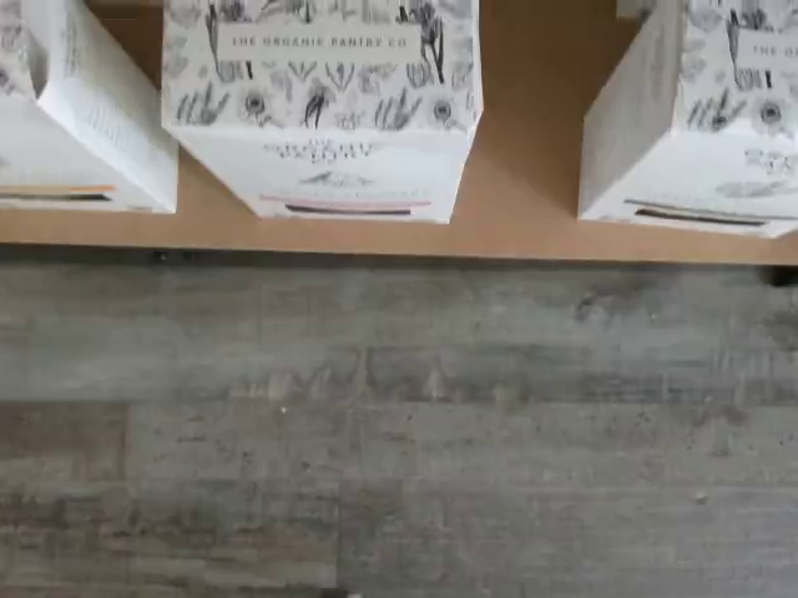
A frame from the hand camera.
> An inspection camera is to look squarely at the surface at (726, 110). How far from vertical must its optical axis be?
7°
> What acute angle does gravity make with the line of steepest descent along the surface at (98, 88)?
3°
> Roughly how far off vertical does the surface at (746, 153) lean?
4°
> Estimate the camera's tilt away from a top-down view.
3°
